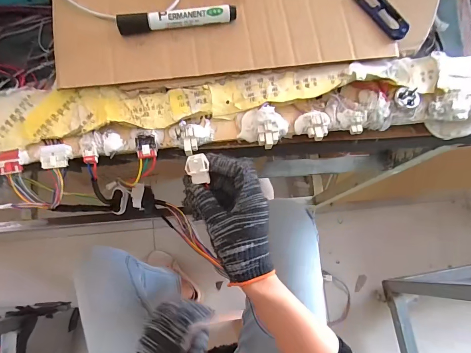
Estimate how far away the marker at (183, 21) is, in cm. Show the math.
Edge pixels: (116, 26), (236, 14)
Actual size across the view ≈ 13.3 cm
Size in pixels = √((236 - 116)² + (26 - 14)²) = 121 px
Focal length ≈ 300 px
Depth = focal length · actual size / size in pixels = 300 · 13.3 / 121 = 33.0 cm
